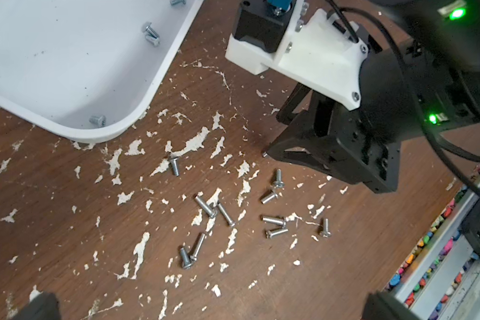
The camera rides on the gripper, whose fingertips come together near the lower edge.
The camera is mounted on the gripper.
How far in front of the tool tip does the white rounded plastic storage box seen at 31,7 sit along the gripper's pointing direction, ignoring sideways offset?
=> 23.3 cm
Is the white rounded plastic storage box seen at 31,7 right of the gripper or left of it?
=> Left
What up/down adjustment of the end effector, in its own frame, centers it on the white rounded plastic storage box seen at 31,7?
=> Up by 5.2 cm
